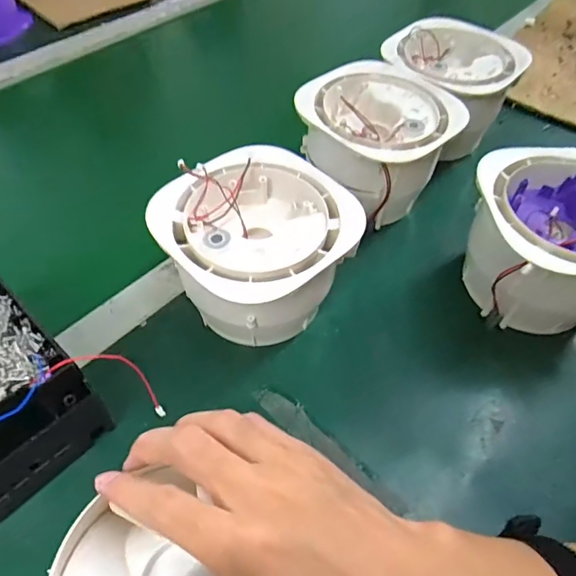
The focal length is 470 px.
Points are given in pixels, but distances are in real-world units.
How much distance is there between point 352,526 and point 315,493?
2.0 centimetres

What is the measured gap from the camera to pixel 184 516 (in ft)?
0.621

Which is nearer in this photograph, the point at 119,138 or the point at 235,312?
the point at 235,312

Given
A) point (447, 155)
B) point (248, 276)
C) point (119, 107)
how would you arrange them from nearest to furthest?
point (248, 276), point (447, 155), point (119, 107)

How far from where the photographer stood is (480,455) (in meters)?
0.338

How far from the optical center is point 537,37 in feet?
2.527

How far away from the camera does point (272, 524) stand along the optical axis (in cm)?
18.6

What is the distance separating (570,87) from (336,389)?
24.40 inches

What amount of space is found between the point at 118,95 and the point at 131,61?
0.083 metres

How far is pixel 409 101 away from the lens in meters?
0.453

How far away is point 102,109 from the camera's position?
3.577ft

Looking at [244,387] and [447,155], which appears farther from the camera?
[447,155]

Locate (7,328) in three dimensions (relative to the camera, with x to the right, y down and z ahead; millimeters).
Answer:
(-193, 28, 321)

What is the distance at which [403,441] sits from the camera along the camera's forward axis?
34.7 cm

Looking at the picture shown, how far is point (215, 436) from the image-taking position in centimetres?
21.5

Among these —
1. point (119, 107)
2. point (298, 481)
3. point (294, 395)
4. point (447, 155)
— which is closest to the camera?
point (298, 481)

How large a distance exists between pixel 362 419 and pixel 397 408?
0.107 ft

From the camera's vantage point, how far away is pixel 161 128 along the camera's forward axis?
1.120 meters

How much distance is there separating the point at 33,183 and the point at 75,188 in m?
0.093

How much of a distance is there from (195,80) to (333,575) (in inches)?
43.97

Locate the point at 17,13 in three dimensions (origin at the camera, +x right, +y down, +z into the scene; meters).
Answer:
(-0.413, -0.419, 0.711)

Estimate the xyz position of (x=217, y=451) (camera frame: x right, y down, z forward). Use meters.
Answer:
(-0.031, 0.073, 0.207)

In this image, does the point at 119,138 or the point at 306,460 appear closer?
the point at 306,460
